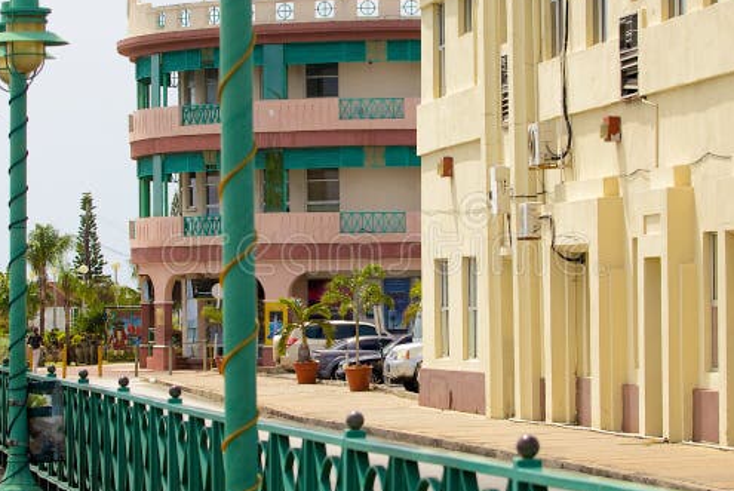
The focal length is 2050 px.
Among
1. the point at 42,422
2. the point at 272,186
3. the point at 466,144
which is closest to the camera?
the point at 42,422

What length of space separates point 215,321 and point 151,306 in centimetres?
626

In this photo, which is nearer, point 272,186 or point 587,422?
point 587,422

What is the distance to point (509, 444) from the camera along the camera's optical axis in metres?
27.9

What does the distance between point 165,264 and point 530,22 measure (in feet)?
125

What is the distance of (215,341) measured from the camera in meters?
70.4

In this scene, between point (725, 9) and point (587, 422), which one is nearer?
point (725, 9)

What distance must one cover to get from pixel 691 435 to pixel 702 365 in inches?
37.0

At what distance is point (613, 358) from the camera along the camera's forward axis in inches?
1175

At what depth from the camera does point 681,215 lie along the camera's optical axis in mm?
26962

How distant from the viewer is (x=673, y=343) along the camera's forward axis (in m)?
27.2

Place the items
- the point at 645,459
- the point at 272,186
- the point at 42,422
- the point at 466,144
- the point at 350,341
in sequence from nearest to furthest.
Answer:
1. the point at 42,422
2. the point at 645,459
3. the point at 466,144
4. the point at 350,341
5. the point at 272,186

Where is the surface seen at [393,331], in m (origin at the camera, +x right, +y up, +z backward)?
(0.89, -2.86, -68.01)

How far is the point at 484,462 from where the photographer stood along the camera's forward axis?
7.90 m

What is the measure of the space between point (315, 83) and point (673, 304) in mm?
42428

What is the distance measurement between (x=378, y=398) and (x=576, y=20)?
613 inches

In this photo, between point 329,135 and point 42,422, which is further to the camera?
point 329,135

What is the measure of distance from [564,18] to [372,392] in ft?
59.5

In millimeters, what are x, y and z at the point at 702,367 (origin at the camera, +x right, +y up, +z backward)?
(4409, -1600, -26893)

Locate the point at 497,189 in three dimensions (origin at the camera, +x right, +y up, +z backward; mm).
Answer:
(2198, 949, -34445)

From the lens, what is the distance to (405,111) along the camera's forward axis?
222ft

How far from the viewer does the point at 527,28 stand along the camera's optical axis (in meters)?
33.7

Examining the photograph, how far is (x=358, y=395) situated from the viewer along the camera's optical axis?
4712 cm
